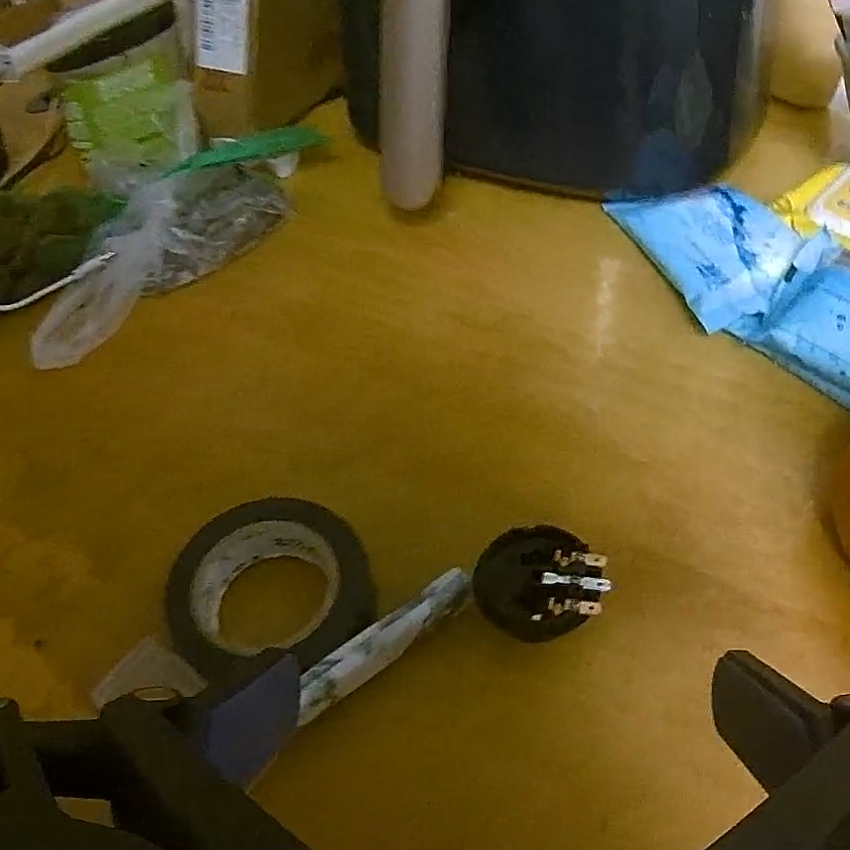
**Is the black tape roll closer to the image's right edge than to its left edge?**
no

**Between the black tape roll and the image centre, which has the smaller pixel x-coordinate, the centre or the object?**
the object

